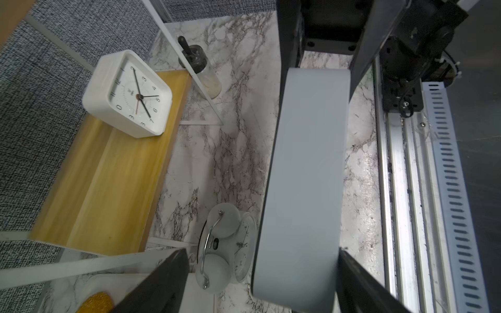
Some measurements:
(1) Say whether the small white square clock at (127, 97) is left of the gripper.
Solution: yes
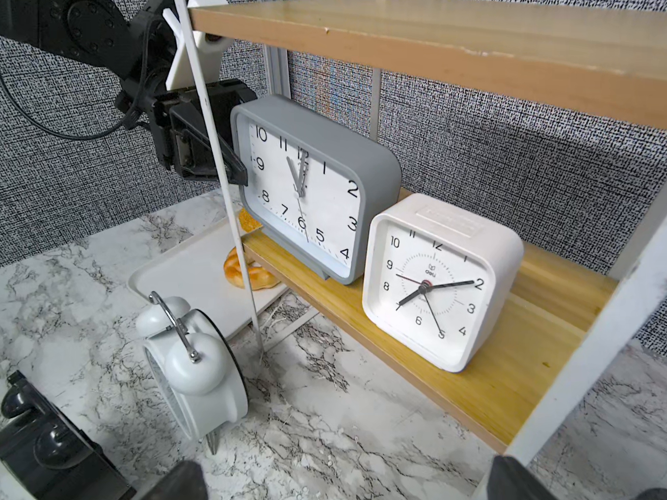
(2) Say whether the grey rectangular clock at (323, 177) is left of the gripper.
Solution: yes
